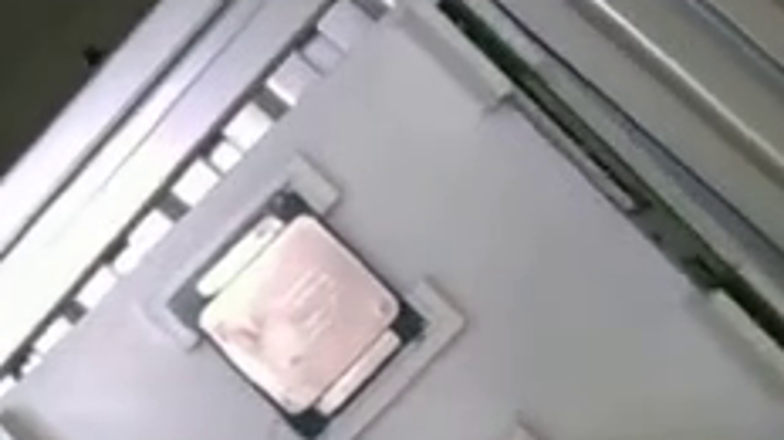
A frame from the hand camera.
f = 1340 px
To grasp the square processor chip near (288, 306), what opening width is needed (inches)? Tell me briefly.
Somewhere near 2.0 in.
